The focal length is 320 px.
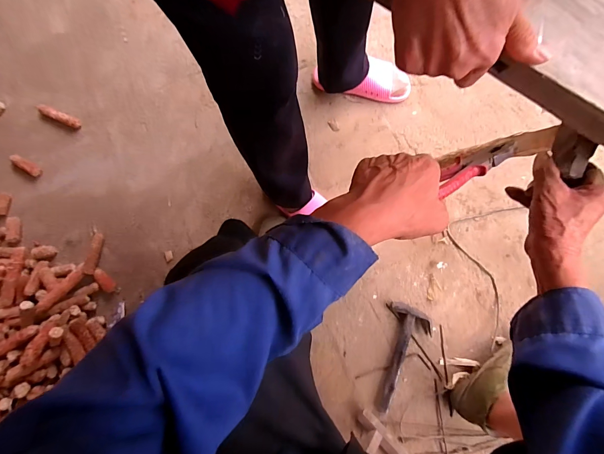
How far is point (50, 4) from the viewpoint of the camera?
3.034ft

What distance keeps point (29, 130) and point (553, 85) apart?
1156 mm

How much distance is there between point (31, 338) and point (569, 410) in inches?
38.87

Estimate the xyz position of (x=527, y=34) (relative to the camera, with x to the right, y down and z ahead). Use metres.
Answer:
(0.178, -0.152, 0.250)

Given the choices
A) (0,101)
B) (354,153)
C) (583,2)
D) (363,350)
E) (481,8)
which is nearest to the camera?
(481,8)

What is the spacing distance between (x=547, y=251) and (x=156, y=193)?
840mm

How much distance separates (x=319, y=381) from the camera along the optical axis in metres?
0.728

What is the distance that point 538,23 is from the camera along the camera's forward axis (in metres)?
0.275

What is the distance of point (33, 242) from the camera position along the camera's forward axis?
33.21 inches

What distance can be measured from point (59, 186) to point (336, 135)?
2.504 ft

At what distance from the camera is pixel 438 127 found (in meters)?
0.803

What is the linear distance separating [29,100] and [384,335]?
1.153 metres

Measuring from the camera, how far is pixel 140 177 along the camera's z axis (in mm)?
860

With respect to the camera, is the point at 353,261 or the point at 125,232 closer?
the point at 353,261

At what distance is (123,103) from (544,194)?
3.246ft

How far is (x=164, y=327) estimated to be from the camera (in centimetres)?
23.8

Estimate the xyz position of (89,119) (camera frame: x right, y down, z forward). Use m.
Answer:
(-0.591, -0.300, 0.880)

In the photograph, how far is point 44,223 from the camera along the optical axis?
857 mm

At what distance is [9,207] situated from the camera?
85.9 cm

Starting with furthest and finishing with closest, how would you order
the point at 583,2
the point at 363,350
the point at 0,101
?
the point at 0,101 > the point at 363,350 > the point at 583,2

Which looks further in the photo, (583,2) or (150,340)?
(583,2)

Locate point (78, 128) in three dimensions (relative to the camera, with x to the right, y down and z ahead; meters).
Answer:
(-0.619, -0.272, 0.873)

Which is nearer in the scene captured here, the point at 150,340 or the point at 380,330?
the point at 150,340
